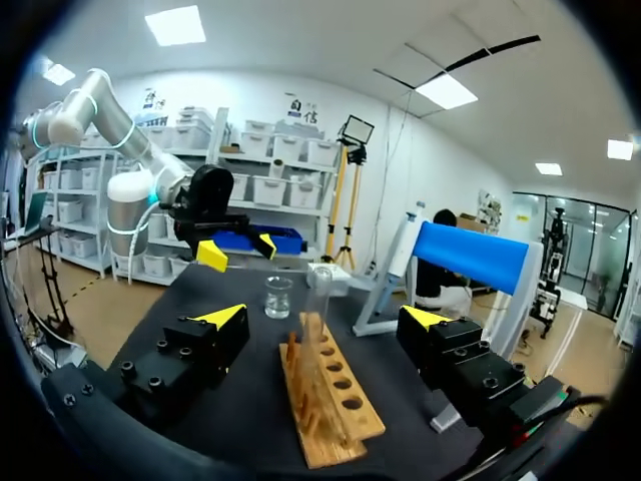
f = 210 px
How much depth separates the spot at pixel (459, 265) from the spot at pixel (152, 296)? (Unit: millimeters) Leave out the unit. 1191
camera to the spot at pixel (227, 315) longer than camera to the spot at pixel (237, 111)? no
Camera-wise, the spot at pixel (155, 305) or the spot at pixel (288, 267), which is closer? spot at pixel (155, 305)
Say how far the spot at pixel (155, 305) is from the spot at pixel (459, 265). (Unit: millimeters) Leave out the unit. 618
Using depth, how far is the spot at pixel (227, 315) from the spot at pixel (228, 375)? (Unit: millimeters) Leave out the unit. 262
How far away does the spot at pixel (228, 375) sit from the point where this was shot? (Unit: millimeters) Leave out the unit. 251
